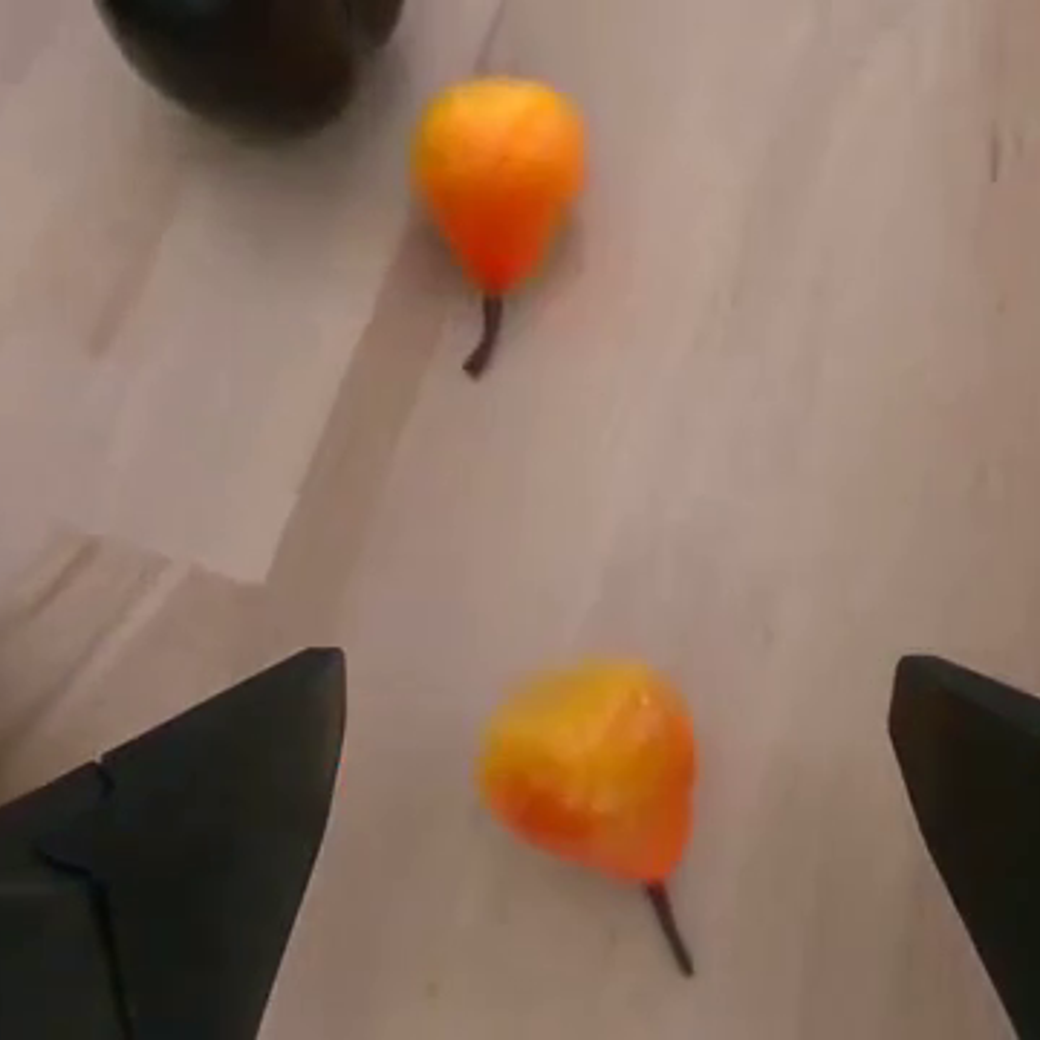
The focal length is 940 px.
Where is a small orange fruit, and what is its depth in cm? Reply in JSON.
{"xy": [501, 143], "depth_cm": 15.8}
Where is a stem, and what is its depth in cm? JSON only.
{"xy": [654, 891], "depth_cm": 14.8}
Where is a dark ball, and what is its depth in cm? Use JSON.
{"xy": [255, 59], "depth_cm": 16.2}
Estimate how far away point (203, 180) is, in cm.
19.0
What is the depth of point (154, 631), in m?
0.164
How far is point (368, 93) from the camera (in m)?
0.195
